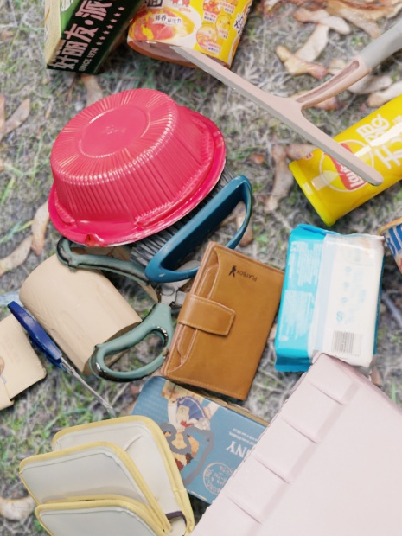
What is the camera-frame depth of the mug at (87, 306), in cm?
80.6
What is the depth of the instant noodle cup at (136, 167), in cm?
78.2
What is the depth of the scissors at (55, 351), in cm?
78.6
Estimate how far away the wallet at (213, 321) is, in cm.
74.1
